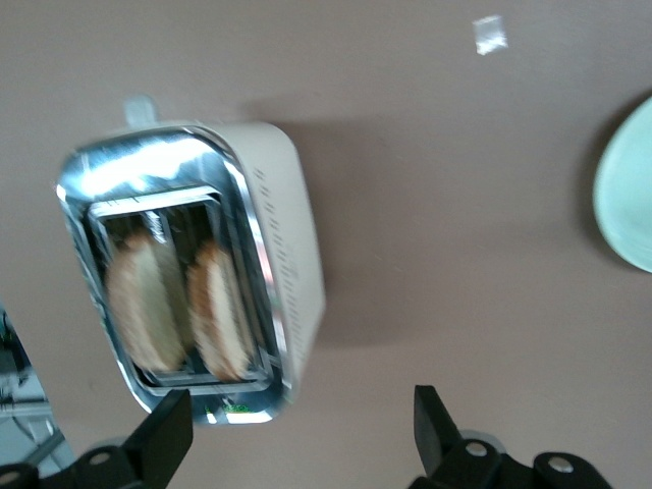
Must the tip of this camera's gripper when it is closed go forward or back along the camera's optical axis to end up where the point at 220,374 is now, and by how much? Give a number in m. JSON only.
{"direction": "forward", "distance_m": 0.144}

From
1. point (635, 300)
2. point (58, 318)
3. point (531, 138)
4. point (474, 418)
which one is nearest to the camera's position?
point (531, 138)

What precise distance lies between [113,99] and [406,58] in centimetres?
32.7

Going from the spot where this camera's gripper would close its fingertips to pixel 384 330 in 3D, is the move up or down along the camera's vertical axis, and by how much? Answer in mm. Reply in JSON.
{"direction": "down", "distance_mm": 39}

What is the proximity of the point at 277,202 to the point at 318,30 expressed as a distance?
198mm

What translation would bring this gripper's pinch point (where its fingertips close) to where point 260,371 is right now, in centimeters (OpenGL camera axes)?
(-4.5, -3.6, -15.3)

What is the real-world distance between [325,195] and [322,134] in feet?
0.215

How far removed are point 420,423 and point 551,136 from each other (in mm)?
365

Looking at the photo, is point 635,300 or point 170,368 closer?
point 170,368

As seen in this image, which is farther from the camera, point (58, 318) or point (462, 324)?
point (58, 318)

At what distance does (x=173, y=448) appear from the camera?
13.4 cm

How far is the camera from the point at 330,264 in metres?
0.471

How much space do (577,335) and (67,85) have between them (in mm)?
653

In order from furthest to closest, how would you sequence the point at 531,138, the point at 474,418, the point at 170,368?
1. the point at 474,418
2. the point at 531,138
3. the point at 170,368

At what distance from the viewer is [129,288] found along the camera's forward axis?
0.259 m

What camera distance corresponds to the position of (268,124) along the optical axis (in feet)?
1.321

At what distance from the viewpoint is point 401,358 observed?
0.498 meters

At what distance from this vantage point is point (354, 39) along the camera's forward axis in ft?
1.287

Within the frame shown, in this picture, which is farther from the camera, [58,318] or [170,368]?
[58,318]

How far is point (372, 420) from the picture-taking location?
53.4 centimetres

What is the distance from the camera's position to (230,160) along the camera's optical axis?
0.264m

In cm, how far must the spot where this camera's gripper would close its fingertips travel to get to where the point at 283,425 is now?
43.9

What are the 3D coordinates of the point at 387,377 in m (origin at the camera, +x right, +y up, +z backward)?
(0.076, -0.166, -0.510)

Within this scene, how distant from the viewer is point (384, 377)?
0.510 m

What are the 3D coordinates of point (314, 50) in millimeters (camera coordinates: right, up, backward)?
(-15, 202, -401)

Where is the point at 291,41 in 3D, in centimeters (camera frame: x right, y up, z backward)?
(-3.8, 21.2, -40.1)

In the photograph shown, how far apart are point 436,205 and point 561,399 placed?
0.967 feet
